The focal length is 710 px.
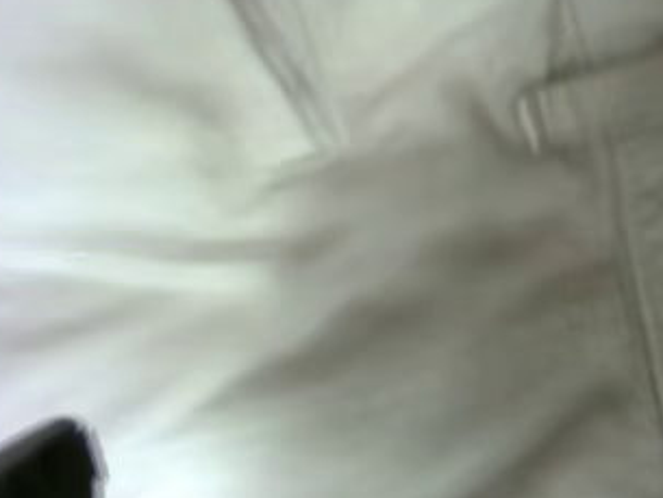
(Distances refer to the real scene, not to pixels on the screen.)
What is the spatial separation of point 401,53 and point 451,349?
0.228 ft

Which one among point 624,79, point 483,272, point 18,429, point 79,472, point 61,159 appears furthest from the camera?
point 18,429

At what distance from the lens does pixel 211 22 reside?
163 millimetres

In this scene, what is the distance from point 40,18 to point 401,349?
0.119 metres

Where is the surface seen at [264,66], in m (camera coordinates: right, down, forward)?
(-0.015, -0.042, 0.162)

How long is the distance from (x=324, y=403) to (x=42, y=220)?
0.289 ft

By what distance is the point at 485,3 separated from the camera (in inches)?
5.59

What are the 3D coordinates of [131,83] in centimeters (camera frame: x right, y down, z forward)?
(-4.8, -4.0, 17.4)

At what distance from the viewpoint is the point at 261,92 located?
16.4 centimetres

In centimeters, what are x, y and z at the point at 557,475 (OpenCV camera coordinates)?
(5.5, 5.4, 16.7)

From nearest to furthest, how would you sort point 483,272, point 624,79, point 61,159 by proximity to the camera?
point 624,79, point 483,272, point 61,159

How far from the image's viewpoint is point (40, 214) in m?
0.194

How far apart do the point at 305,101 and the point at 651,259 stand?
0.277 ft

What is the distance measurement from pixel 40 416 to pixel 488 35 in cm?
16.2

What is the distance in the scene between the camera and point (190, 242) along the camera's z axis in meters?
0.181

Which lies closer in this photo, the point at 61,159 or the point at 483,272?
the point at 483,272

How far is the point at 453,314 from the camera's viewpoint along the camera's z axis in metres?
0.164

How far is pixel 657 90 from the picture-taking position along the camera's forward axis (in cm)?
13.6

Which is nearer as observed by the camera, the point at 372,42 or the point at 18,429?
the point at 372,42

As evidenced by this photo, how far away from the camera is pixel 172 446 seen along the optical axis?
0.201 m

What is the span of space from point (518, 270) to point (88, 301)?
0.373 ft

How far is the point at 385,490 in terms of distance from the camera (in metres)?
0.184

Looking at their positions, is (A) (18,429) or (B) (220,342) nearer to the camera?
(B) (220,342)
